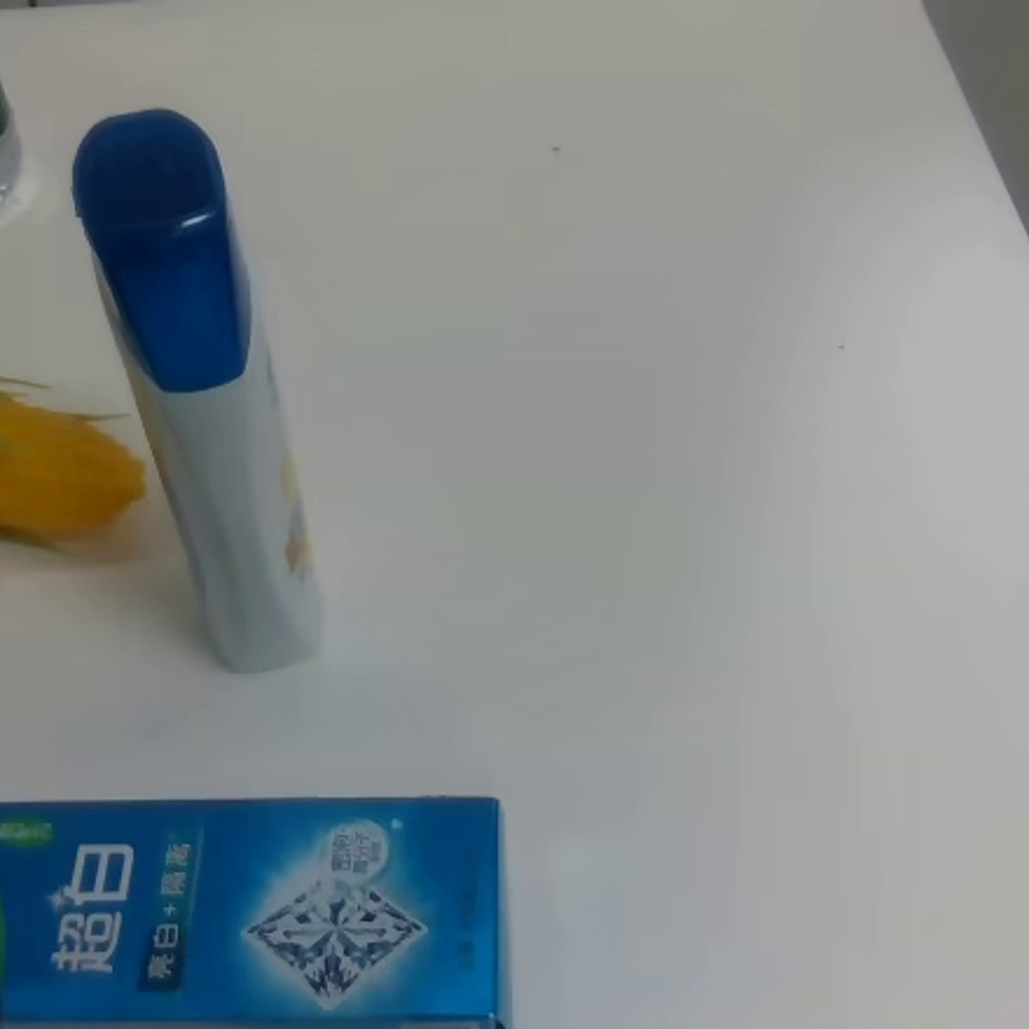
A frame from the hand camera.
**Question:** Width of the white shampoo bottle greater than 5.6 cm?
[A] No
[B] Yes
**Answer:** A

**Question:** Say the depth of the green-and-blue Darlie toothpaste box.
[A] 55 cm
[B] 35 cm
**Answer:** B

**Question:** Measure the straight-line distance from the white shampoo bottle at (x=216, y=447) to the green-and-blue Darlie toothpaste box at (x=225, y=927).
[A] 12 cm
[B] 7 cm
**Answer:** A

